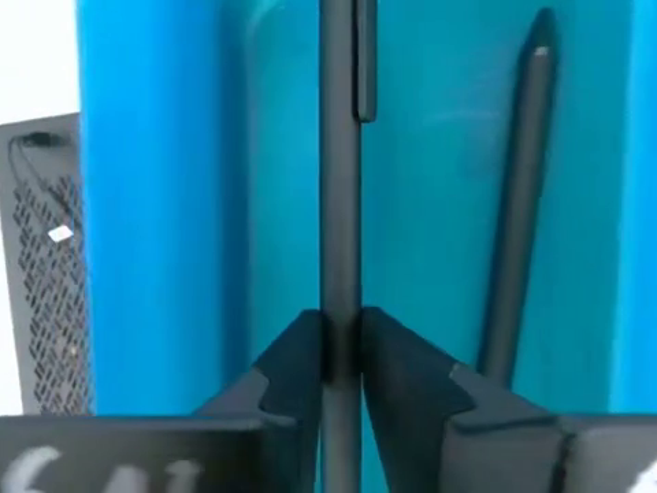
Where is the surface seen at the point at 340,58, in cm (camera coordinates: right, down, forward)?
(0.2, -3.8, 9.0)

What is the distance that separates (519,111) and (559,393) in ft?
0.24

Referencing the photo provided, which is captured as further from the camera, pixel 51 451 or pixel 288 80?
pixel 288 80

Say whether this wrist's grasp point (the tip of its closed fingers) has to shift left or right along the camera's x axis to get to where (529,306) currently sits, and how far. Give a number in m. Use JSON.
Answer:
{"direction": "right", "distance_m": 0.050}

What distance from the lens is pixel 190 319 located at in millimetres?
113

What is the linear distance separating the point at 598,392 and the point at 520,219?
0.159ft

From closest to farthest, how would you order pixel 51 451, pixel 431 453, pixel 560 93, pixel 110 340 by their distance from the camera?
pixel 51 451 → pixel 431 453 → pixel 110 340 → pixel 560 93

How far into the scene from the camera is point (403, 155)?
12.2 cm

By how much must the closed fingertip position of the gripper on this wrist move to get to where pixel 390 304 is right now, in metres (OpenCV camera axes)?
(0.015, -0.004, 0.016)

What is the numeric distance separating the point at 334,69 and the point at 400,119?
0.04 metres

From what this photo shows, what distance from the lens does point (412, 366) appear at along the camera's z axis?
2.94 inches

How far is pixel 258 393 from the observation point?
6.3 cm

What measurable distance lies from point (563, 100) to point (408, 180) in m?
0.04

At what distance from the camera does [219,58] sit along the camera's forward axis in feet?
0.38

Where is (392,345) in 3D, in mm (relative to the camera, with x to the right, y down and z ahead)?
(12, 19, 84)

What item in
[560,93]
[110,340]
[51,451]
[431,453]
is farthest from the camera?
[560,93]

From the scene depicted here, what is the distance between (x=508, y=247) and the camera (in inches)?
4.57

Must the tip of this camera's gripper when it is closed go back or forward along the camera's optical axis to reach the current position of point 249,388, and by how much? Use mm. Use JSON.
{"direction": "back", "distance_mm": 45}

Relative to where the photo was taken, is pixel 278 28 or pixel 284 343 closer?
pixel 284 343

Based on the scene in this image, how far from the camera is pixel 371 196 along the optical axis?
124 mm

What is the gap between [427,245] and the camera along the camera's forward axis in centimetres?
12.3

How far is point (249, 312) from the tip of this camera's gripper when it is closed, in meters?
0.04

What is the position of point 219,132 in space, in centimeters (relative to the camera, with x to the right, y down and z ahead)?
(-3.0, -3.1, 11.9)

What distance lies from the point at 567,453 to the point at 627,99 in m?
0.10

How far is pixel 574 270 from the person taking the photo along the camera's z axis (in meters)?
0.12

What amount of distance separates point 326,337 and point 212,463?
0.200 ft

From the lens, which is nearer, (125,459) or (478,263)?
(125,459)
